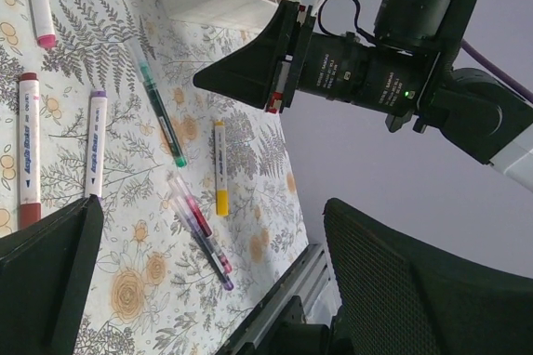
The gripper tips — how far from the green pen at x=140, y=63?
0.294m

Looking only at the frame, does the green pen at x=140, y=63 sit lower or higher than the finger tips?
higher

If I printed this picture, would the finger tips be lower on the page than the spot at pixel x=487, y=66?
yes

